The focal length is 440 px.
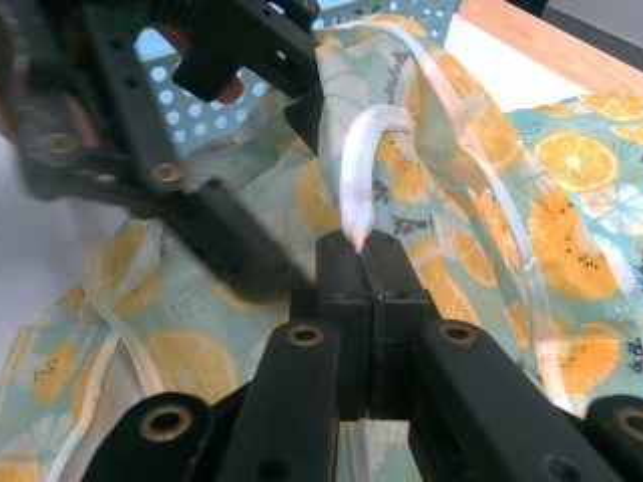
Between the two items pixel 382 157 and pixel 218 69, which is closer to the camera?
pixel 382 157

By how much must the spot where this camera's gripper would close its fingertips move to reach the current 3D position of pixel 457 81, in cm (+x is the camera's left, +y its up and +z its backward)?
(-3.8, 6.0, -3.3)

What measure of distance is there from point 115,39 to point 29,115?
30 mm

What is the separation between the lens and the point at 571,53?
0.420 meters

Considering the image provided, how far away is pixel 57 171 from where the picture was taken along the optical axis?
92 millimetres

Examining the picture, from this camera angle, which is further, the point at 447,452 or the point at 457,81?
the point at 457,81

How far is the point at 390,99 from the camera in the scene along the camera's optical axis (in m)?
0.138

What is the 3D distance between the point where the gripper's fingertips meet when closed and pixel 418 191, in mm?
45

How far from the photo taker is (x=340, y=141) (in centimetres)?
13.0

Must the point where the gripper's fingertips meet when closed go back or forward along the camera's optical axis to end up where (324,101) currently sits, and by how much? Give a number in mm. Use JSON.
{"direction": "forward", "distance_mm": 33}

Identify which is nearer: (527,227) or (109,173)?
(109,173)

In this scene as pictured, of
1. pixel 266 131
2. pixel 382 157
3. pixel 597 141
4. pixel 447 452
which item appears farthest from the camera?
pixel 597 141

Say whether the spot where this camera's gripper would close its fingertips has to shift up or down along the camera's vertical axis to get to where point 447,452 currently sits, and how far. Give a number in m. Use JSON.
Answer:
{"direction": "down", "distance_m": 0.025}

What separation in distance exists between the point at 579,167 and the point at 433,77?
0.201 m

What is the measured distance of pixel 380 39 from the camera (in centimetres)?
14.5

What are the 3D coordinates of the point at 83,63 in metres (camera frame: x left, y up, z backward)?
(0.058, 0.043, -0.104)

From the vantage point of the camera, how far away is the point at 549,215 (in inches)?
6.17

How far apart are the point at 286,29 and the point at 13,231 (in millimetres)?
233

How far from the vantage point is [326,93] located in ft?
0.453

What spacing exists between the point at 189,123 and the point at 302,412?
0.261 m

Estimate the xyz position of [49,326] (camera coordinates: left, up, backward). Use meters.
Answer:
(0.144, -0.045, -0.227)

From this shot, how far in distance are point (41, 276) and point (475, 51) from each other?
0.377 metres

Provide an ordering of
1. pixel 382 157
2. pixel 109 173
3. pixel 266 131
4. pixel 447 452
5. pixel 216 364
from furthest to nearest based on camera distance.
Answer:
pixel 216 364 > pixel 266 131 > pixel 382 157 > pixel 109 173 > pixel 447 452

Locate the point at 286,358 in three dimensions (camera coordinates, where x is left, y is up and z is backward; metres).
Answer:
(0.005, -0.018, -0.065)

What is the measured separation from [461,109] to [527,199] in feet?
0.138

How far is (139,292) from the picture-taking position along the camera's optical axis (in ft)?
0.753

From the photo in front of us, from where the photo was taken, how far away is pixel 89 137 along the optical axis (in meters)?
0.100
